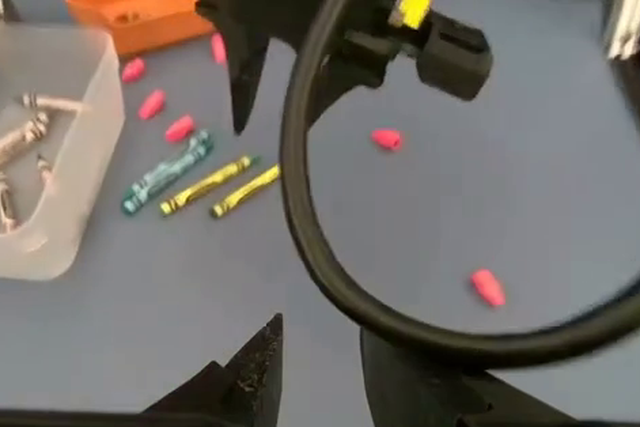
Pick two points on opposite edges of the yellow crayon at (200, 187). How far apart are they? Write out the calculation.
Actual size ≈ 8.3 cm
Endpoints: (162, 211), (254, 156)
Size in the image = √((254 - 162)² + (211 - 156)²) = 107 px
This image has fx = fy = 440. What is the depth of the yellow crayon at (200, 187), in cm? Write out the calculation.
Depth = focal length · actual size / size in the image = 440 · 8.3 / 107 = 34.1 cm
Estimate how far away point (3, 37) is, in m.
0.332
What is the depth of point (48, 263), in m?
0.270
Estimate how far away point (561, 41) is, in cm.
43.4
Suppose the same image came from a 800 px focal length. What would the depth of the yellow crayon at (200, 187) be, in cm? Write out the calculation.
Depth = focal length · actual size / size in the image = 800 · 8.3 / 107 = 62.1 cm
